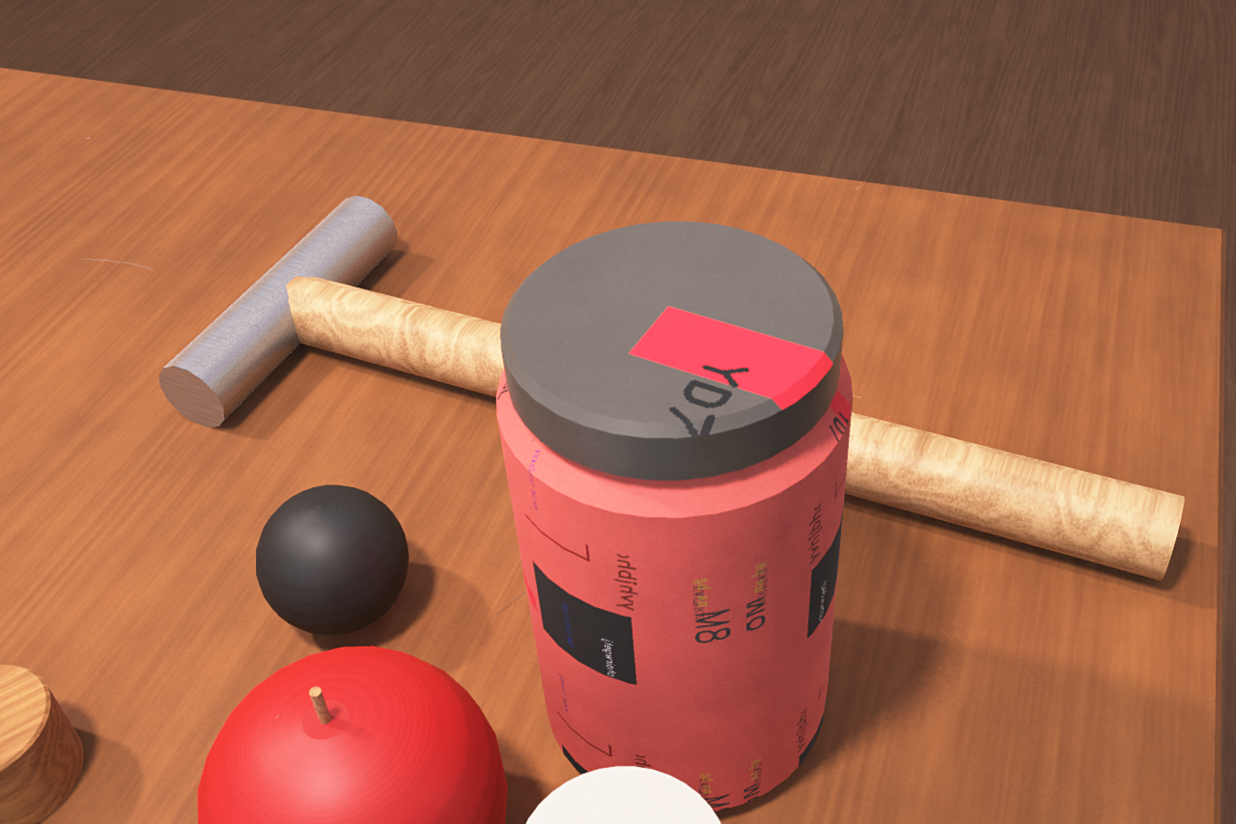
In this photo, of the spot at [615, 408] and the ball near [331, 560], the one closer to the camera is the spot at [615, 408].
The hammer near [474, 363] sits 42.6 cm from the camera.
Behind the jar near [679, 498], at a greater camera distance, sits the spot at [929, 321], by 21.8 cm.
